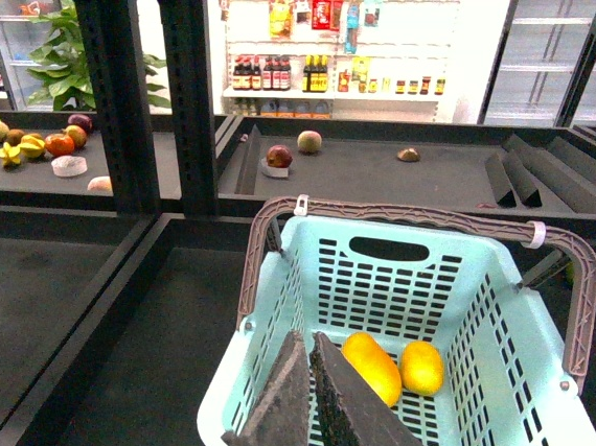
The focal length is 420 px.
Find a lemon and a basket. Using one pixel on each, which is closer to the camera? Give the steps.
Lemon: at (362, 350), depth ≈ 55.0 cm
Basket: at (506, 422), depth ≈ 40.1 cm
Compare the depths: 40.1 < 55.0
Closer: basket
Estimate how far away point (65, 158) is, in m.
1.284
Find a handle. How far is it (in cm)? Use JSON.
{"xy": [265, 229], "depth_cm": 39.1}
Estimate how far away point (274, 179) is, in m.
1.238
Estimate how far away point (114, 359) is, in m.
0.631
